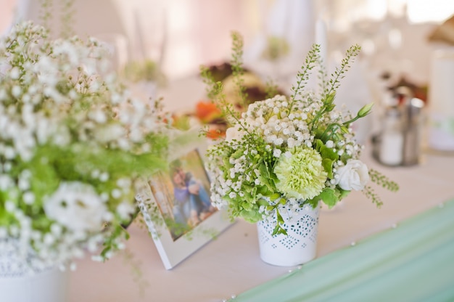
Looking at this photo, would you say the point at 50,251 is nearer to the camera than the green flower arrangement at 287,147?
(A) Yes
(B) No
A
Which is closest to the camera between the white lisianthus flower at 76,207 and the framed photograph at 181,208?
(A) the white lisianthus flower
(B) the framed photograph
A
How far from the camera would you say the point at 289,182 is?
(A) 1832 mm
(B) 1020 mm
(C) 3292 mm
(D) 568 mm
B
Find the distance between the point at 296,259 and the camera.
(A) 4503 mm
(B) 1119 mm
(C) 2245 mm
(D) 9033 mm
B
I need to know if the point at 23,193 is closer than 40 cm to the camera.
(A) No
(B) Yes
A
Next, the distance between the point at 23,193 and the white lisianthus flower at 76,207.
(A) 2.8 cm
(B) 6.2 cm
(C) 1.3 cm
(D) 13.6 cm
B
